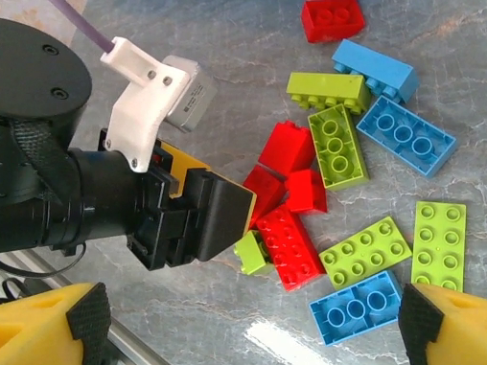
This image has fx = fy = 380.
If the robot picked up the light blue brick @ <413, 139>, it would carry it to the red block @ <332, 19> by moving it to the left in the frame.
In order to be centred horizontally, the lime-green studded plastic brick @ <379, 246> would have to be shifted to the left.
Considering only the image's vertical axis, the way the lime-green studded plastic brick @ <379, 246> lies from the light blue brick @ <413, 139> is down.
Toward the lime-green studded plastic brick @ <379, 246>, the red block @ <332, 19> must move in the image in this vertical direction: down.
